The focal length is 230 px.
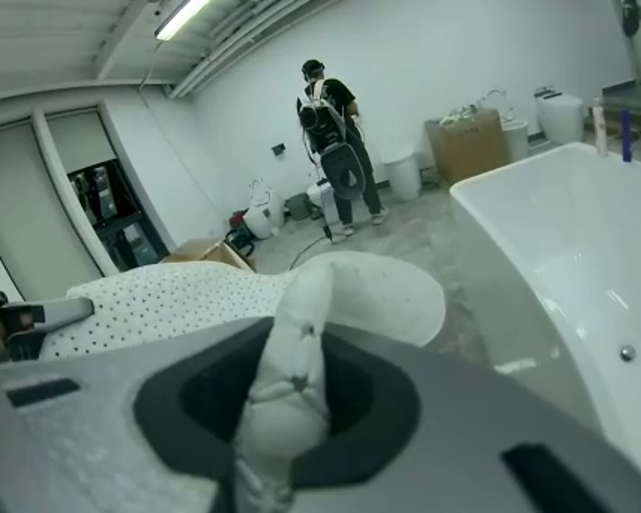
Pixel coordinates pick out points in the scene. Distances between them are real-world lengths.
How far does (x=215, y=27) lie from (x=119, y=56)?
121.0 cm

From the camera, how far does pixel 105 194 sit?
6.008 ft

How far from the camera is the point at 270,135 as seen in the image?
109.47 inches

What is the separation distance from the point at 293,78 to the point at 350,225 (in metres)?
2.007

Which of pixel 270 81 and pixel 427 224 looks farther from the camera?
pixel 270 81

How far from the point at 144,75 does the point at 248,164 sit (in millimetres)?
1929

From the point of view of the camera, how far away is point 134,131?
1847mm

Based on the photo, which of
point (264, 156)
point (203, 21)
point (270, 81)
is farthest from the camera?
point (264, 156)

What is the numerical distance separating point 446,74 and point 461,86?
0.744 feet

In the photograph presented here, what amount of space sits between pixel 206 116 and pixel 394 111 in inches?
107.70

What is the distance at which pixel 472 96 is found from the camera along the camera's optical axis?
2035 millimetres

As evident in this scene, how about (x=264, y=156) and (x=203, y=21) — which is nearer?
(x=203, y=21)

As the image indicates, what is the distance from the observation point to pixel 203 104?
8.634 feet

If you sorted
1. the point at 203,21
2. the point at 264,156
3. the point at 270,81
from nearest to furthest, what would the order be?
the point at 203,21
the point at 270,81
the point at 264,156

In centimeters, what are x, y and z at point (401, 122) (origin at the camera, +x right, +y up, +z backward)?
(103.4, 156.7, -238.7)

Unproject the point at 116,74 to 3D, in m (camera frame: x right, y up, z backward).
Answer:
(-2.273, 1.962, -1.373)

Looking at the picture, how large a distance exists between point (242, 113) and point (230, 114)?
0.692 feet

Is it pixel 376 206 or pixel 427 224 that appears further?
pixel 376 206

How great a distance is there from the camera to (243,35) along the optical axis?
1.717 metres

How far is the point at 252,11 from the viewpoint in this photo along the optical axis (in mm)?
1471

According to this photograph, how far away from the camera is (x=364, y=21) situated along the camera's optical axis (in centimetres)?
175.3

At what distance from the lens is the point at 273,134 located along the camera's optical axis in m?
2.757

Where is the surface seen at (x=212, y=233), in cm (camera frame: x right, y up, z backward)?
(-148.7, 28.6, -289.6)
